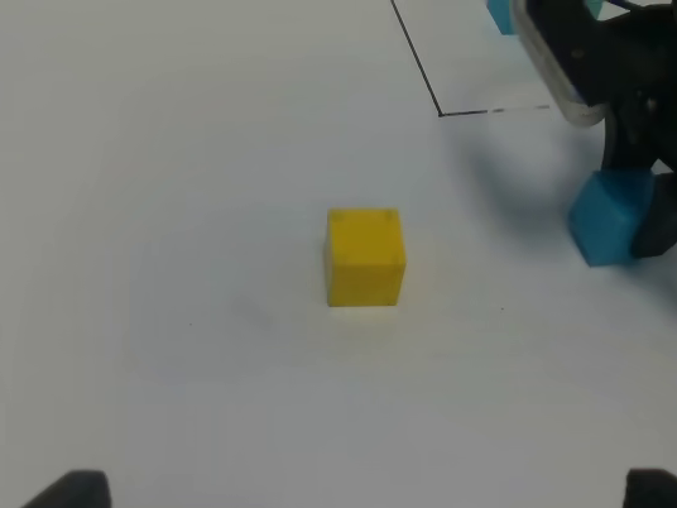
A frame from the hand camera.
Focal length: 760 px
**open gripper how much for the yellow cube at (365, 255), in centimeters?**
approx. 4.3cm

